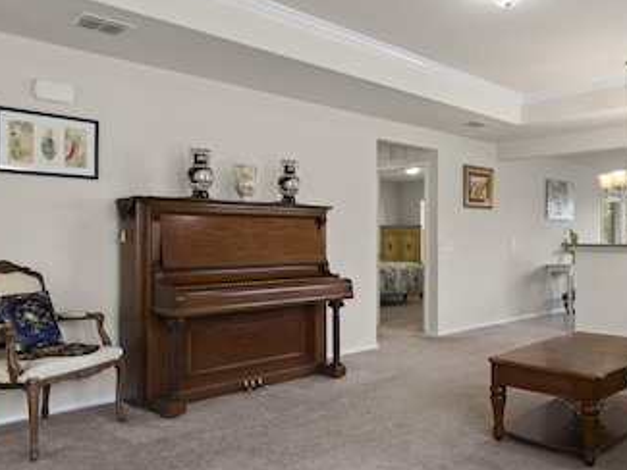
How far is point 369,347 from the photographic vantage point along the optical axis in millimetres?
5578

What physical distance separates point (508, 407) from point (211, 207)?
244 cm

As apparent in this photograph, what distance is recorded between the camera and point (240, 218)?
14.1ft

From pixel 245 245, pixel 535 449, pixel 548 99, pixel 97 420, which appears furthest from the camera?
pixel 548 99

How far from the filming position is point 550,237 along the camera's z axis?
8011 mm

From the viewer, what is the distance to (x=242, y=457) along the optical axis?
2.94 metres

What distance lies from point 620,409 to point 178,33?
140 inches

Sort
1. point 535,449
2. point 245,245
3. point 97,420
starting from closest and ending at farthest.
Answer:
point 535,449 < point 97,420 < point 245,245

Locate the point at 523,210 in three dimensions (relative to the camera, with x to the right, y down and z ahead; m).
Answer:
(2.91, -0.33, 7.53)

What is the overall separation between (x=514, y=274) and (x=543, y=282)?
0.78 metres

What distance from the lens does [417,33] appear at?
4.12m

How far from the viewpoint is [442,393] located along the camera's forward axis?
3.95m

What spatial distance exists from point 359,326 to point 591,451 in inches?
121

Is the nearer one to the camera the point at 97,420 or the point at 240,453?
the point at 240,453

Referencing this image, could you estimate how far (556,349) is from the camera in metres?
3.20

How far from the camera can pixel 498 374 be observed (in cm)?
298

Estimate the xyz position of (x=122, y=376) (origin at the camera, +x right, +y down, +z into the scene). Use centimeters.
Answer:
(-115, 87, 363)

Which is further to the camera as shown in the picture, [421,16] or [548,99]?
[548,99]

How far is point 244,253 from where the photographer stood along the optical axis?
14.1ft

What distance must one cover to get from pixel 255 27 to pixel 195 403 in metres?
2.51

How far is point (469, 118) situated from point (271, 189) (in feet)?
7.09

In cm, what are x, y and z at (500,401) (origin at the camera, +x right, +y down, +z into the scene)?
(102, 91, 298)
